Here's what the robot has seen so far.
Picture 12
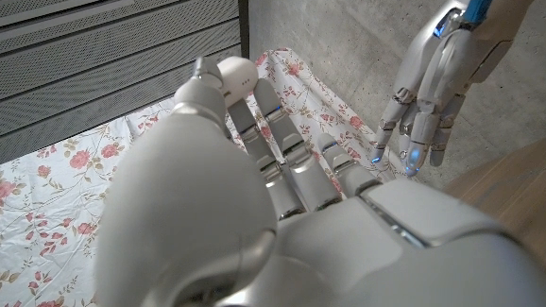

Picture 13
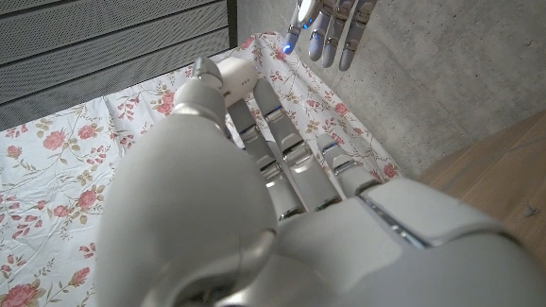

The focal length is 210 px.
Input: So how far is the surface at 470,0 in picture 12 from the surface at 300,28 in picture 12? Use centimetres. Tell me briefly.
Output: ~113.3 cm
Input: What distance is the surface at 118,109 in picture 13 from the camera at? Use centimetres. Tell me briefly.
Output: Roughly 75.7 cm.
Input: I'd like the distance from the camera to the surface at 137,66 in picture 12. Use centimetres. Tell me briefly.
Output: It's about 140.3 cm away.
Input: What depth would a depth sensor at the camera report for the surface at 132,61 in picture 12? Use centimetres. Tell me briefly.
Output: It's roughly 136.6 cm from the lens.
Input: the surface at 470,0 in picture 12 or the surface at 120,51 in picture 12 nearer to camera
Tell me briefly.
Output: Going with the surface at 470,0 in picture 12.
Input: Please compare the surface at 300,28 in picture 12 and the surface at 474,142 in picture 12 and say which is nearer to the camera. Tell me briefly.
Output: The surface at 474,142 in picture 12 is closest.
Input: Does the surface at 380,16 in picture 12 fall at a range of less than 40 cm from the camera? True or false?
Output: false
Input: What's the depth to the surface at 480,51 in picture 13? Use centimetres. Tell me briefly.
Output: It's 60.3 cm away.
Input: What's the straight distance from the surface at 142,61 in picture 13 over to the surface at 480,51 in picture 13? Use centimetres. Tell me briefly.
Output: Just about 177.4 cm.
